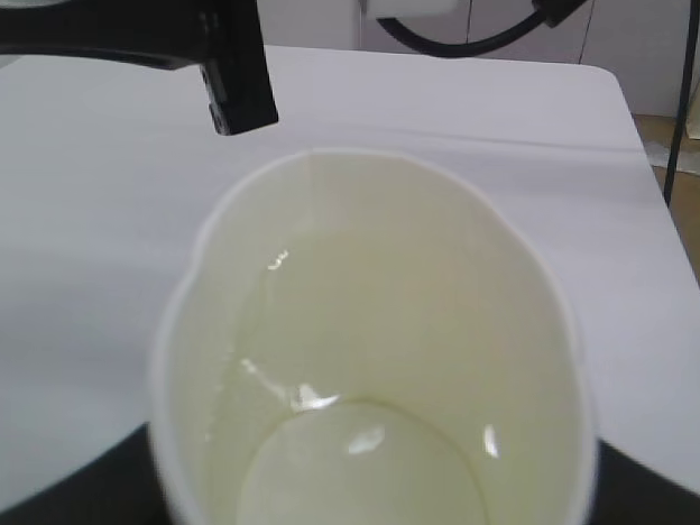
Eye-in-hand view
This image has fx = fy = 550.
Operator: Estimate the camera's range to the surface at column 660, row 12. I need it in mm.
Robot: The depth is 1609 millimeters.
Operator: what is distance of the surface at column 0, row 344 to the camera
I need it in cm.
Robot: That's 25.8 centimeters.
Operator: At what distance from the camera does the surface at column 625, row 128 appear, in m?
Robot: That's 0.426 meters.
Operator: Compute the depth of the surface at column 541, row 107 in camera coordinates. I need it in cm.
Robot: I'd say 45.7 centimeters.
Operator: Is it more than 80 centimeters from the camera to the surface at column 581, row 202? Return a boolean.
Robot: false
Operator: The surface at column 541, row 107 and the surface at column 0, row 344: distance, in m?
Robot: Just about 0.412 meters.
